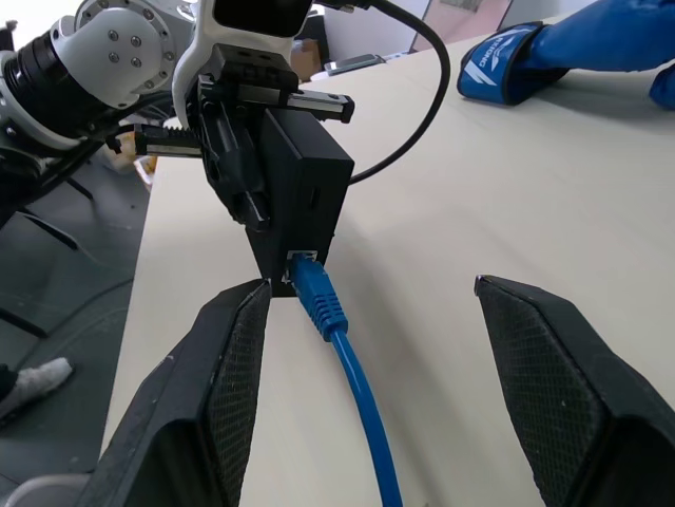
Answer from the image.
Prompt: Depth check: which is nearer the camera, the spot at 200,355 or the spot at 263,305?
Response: the spot at 200,355

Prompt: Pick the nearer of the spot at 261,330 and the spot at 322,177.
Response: the spot at 261,330

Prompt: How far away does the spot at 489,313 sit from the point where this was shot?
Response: 0.097 m

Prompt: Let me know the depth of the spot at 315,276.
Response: 0.139 m

